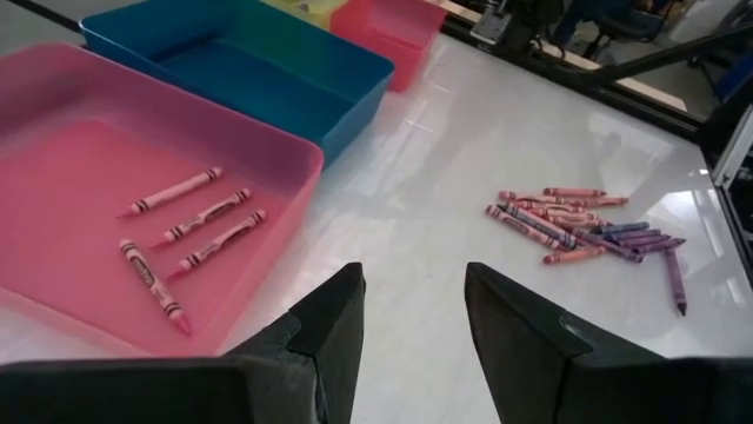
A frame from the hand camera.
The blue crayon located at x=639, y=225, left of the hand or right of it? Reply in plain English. With respect to the fingers, the blue crayon located at x=639, y=225 is located on the right.
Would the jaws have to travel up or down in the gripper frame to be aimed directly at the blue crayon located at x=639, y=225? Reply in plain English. To aim directly at the blue crayon located at x=639, y=225, the end effector must shift, in its own frame, down.
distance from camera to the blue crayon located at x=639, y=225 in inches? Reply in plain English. The z-distance from the camera to the blue crayon located at x=639, y=225 is 17.2 in.
